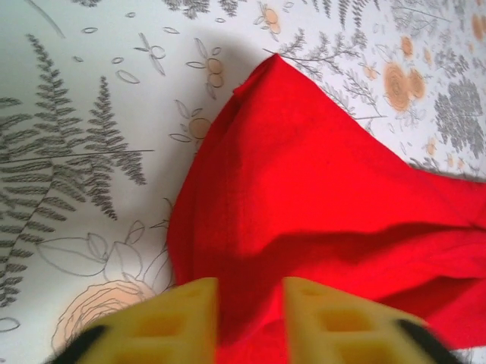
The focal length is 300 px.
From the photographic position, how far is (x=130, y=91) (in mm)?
133

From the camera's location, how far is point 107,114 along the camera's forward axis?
4.99 inches

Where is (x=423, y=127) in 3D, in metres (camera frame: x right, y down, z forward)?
(0.180, -0.056, 0.297)

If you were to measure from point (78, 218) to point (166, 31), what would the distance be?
9.8cm

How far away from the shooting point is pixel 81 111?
121 millimetres

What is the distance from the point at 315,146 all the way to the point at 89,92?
0.121m

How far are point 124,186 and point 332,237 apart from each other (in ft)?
0.423

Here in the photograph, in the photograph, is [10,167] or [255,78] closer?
[10,167]

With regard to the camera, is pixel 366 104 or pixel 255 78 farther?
pixel 366 104

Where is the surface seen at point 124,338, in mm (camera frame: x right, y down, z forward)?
(-25, 32, 60)

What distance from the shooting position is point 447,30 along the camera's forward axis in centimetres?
35.9

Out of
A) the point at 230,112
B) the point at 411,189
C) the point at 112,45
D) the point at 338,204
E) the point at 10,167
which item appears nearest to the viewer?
the point at 10,167

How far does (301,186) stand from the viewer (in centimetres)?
17.2

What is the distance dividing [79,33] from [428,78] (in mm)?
334

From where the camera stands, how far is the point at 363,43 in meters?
0.249

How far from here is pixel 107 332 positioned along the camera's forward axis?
0.062 metres

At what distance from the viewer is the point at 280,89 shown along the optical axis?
16.1 cm

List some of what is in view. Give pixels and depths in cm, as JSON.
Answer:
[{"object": "red cloth", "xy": [319, 189], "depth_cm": 18.2}]
